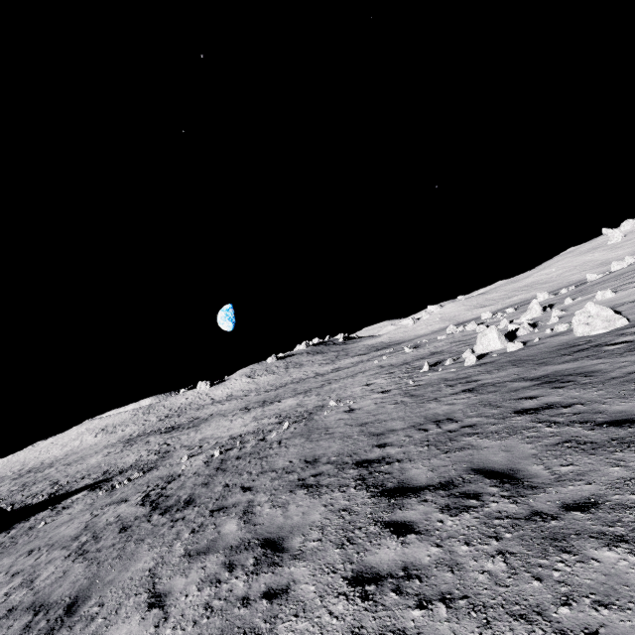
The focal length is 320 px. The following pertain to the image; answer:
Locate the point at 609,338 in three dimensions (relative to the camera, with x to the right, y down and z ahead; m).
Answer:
(10.50, 0.77, 11.41)

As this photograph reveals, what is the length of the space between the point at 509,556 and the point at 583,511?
1.15 meters

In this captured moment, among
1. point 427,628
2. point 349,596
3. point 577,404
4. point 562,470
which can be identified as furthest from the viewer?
point 577,404

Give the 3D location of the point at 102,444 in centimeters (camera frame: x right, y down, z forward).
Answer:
(-3935, 2317, 5816)

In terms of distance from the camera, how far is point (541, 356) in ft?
41.4

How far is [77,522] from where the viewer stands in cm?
1311

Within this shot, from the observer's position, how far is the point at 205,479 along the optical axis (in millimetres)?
12250

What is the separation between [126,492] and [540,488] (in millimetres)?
18057

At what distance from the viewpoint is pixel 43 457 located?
213 ft

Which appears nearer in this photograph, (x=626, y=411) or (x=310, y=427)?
(x=626, y=411)

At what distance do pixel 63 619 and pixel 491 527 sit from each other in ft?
24.3

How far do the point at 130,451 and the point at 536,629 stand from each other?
41.0 metres

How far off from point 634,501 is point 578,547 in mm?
1038

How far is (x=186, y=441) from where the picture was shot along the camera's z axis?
95.8ft

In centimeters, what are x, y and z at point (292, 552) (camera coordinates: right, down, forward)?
(-41, 383, 518)

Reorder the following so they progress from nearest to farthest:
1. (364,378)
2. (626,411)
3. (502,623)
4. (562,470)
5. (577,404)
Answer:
(502,623), (562,470), (626,411), (577,404), (364,378)

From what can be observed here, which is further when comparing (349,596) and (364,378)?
(364,378)

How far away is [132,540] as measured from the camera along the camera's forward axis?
8.45 meters

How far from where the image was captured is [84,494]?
20734 millimetres

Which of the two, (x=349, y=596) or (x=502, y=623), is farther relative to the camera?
(x=349, y=596)

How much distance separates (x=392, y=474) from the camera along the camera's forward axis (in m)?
6.75

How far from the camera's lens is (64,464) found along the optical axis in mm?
44844

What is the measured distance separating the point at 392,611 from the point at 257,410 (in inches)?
1219
